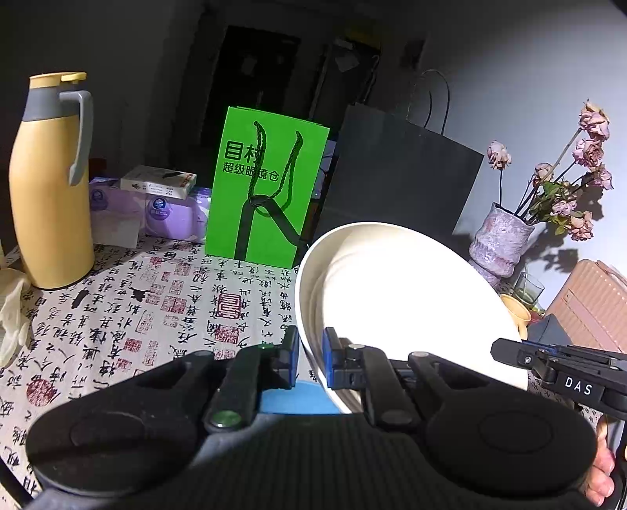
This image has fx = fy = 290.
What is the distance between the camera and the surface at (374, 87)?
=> about 264.9cm
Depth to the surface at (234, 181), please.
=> about 48.0cm
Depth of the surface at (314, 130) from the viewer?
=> about 45.0cm
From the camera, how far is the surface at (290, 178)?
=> about 48.8cm
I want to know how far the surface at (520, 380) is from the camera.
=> about 17.2cm
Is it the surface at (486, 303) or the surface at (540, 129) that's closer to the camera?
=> the surface at (486, 303)
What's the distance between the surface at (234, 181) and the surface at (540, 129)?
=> about 114.7cm
